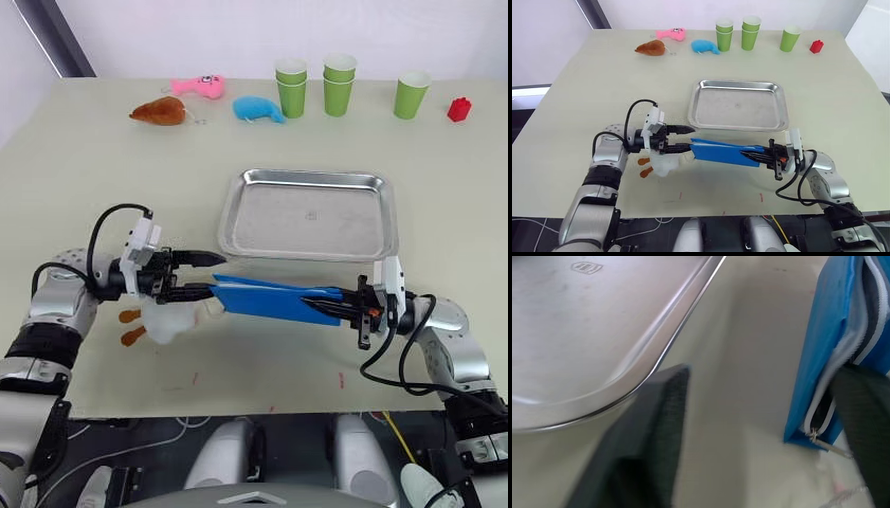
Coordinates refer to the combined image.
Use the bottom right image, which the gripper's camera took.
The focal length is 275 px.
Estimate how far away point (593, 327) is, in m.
0.189
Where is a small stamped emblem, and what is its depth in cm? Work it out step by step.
Pixel: (586, 268)
Endpoints: (571, 265), (599, 270)
Apparent size = √((599 − 571)² + (270 − 265)²) = 28 px
Physical size ≈ 2.6 cm
Depth = focal length × physical size / apparent size = 275 × 2.6 / 28 = 25.5 cm
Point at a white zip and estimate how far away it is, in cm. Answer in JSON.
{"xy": [825, 377], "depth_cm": 9.4}
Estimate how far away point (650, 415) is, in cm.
6.5
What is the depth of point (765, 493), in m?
0.125
